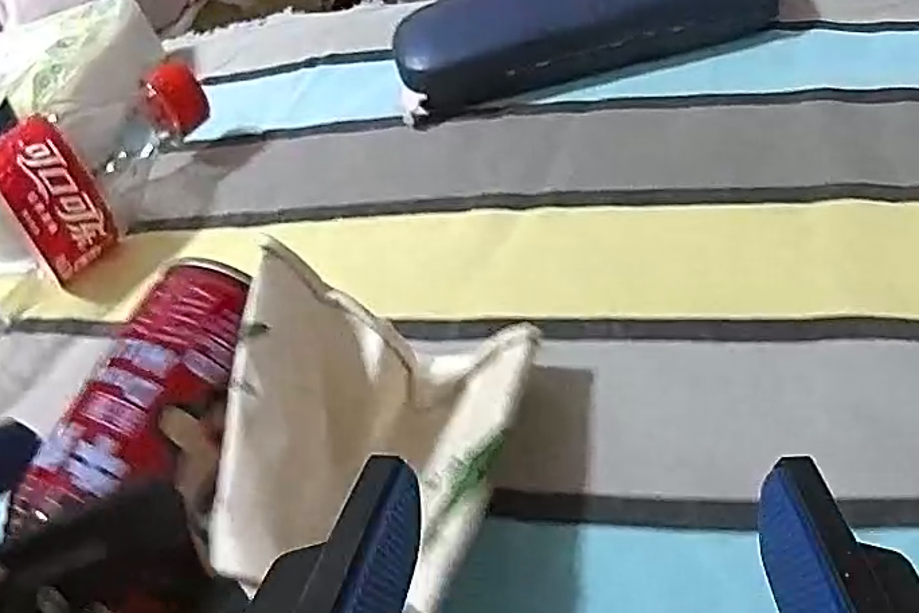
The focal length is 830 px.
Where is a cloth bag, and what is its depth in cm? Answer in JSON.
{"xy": [328, 389], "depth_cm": 16.6}
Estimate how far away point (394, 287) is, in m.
0.237
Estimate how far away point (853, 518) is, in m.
0.160
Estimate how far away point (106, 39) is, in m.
0.334
